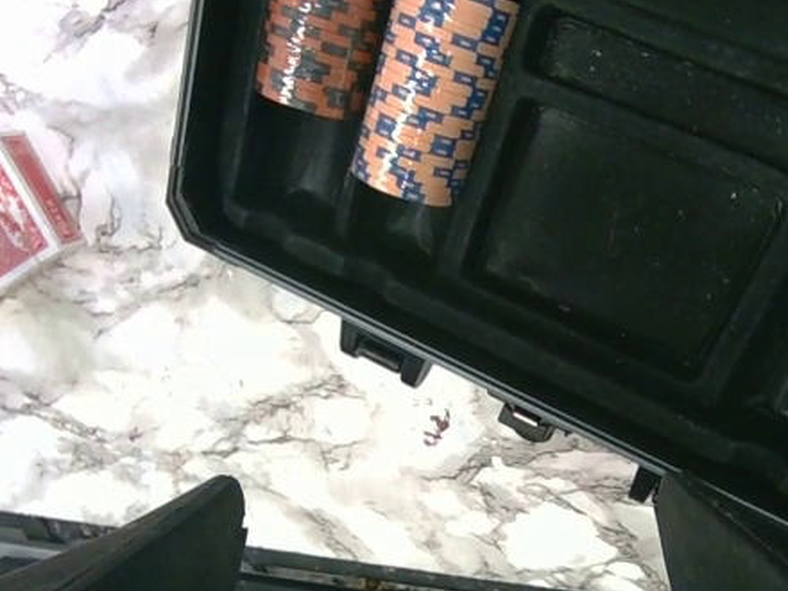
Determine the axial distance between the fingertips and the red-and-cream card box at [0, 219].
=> Around 0.239 metres.
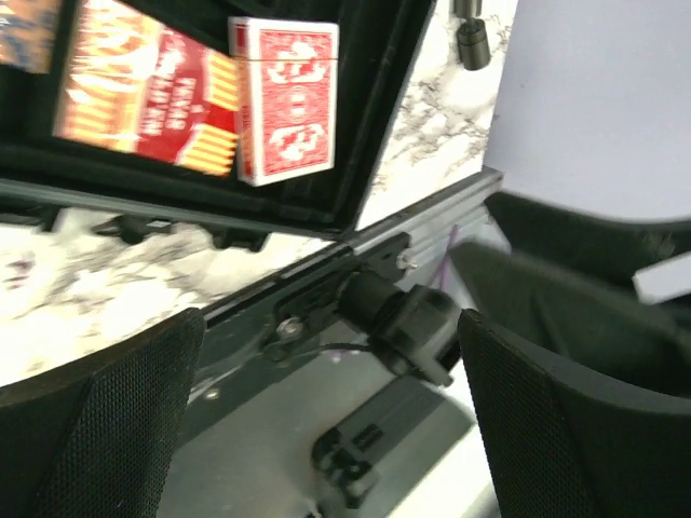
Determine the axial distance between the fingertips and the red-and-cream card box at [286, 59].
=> Around 0.162 metres.
